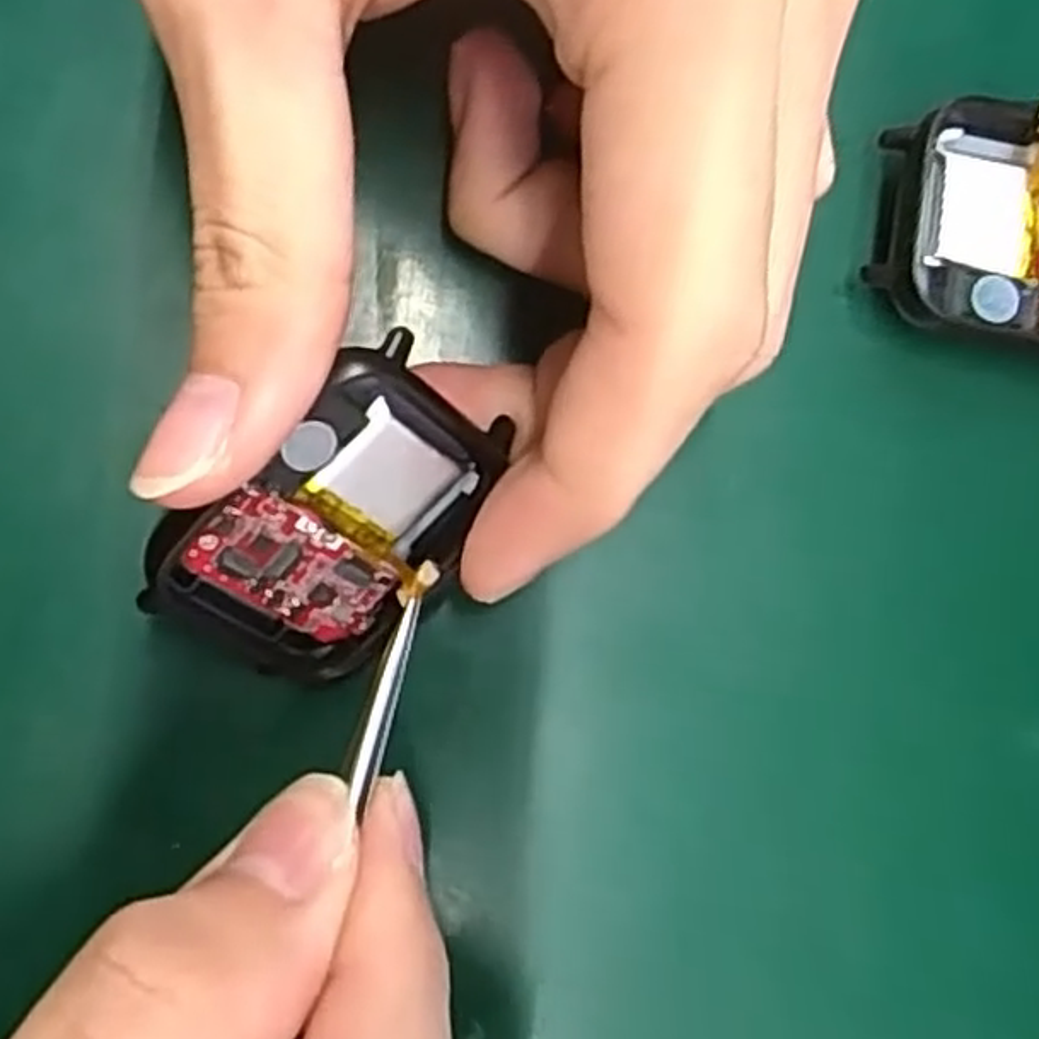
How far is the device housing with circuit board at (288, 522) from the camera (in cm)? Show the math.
Edge pixels: (137, 603), (411, 336)
Physical span ~ 5.2 cm
Span in pixels = sqrt((411 - 137)**2 + (603 - 336)**2) = 383 px
Focal length ~ 1070 px
Depth = focal length * physical span / span in pixels = 1070 * 5.2 / 383 = 14.5 cm
